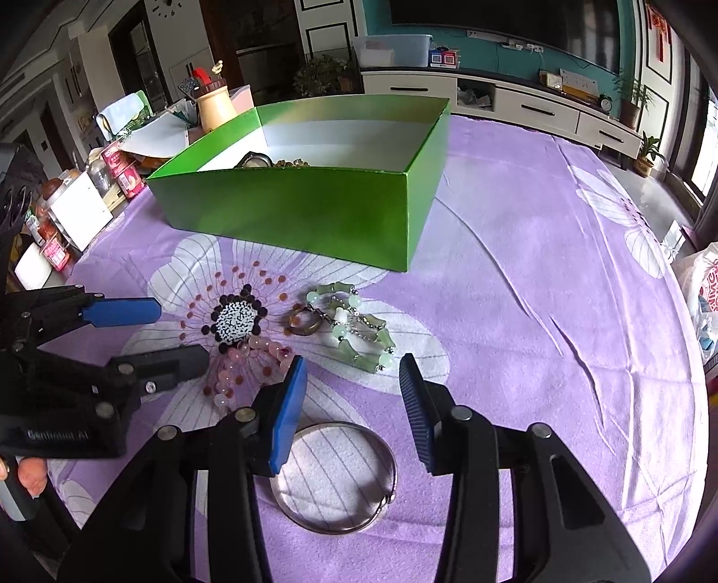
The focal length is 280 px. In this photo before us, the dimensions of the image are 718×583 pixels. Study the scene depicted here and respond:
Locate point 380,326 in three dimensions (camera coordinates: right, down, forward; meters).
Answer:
(0.014, 0.019, 0.156)

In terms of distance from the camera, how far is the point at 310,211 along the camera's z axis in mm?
168

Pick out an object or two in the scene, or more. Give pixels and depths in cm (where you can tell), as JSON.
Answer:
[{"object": "red lid", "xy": [202, 76]}, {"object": "brown ring", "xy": [304, 322]}, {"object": "pink bead bracelet", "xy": [251, 363]}, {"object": "green box", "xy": [304, 210], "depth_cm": 17.0}, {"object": "pale green bead bracelet", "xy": [359, 334]}, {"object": "TV cabinet", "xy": [516, 108], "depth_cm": 119.6}]

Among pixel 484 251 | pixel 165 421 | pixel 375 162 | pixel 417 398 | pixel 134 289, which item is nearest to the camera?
pixel 417 398

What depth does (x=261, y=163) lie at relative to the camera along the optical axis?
248 mm

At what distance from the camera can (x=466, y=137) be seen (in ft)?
1.07

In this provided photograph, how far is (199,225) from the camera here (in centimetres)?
24.0

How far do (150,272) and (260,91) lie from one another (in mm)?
3286

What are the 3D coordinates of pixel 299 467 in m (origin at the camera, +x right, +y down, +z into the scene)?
(-0.027, 0.087, 0.114)

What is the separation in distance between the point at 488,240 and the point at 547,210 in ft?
0.31

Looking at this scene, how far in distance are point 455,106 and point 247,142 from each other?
1594mm

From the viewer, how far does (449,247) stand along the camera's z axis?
19.3 cm

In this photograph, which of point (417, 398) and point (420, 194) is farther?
point (420, 194)

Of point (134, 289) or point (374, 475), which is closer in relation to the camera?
point (374, 475)

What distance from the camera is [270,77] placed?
248.1 centimetres

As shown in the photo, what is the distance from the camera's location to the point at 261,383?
0.14 meters

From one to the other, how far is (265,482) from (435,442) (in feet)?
0.31

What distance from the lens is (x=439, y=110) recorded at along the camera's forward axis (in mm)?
246
